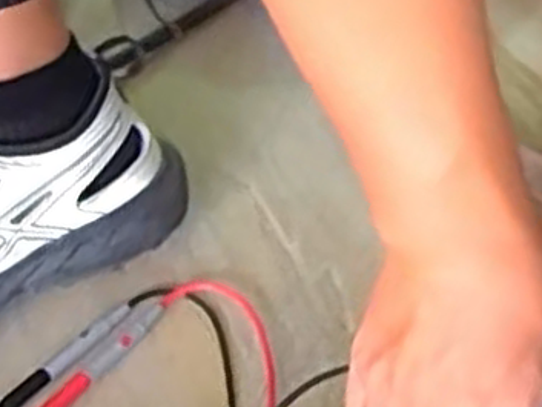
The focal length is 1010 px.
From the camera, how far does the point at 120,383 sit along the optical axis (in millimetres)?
539

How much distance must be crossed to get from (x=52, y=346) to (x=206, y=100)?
7.97 inches

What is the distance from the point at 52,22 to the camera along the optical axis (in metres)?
0.513

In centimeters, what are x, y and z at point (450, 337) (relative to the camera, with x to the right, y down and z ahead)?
(6.7, 5.0, 37.3)

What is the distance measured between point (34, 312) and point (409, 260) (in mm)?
272

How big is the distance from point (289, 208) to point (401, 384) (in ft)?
0.791

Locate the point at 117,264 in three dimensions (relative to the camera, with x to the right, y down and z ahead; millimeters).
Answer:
(-84, 34, 574)

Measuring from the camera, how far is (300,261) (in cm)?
58.6

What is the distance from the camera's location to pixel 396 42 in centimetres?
31.9

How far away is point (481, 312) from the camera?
367 millimetres

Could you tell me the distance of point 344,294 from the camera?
569 mm

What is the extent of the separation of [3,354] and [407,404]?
259mm

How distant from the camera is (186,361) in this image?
54.5 centimetres

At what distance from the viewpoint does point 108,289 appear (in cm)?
57.6

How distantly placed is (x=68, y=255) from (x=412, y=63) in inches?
11.22

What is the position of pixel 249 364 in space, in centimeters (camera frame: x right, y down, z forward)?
(-1.1, 8.6, 54.1)

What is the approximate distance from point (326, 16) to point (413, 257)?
10.1 centimetres

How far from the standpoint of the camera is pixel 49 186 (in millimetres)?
524
